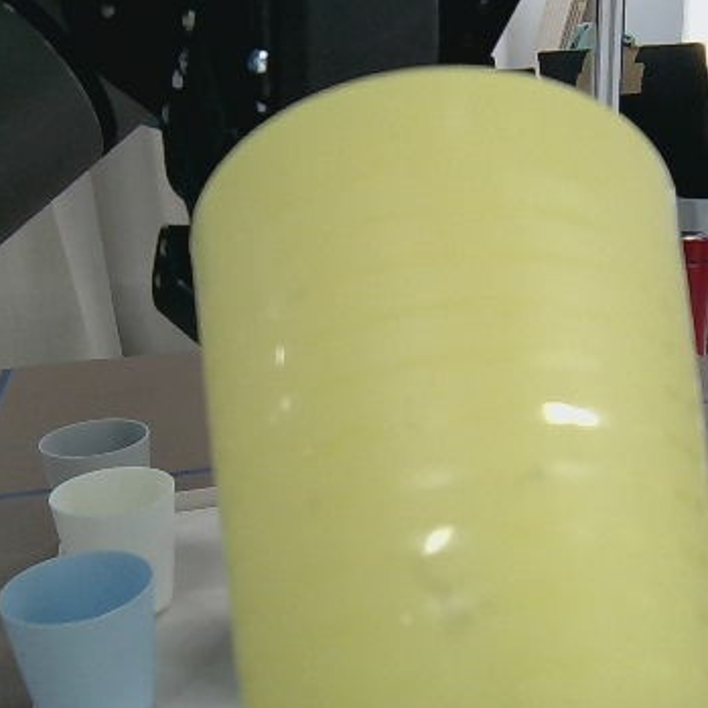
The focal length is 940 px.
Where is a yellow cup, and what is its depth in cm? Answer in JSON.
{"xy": [463, 475], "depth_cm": 10.4}
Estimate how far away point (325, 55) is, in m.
0.161
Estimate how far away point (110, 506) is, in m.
0.620
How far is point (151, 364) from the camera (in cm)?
114.1
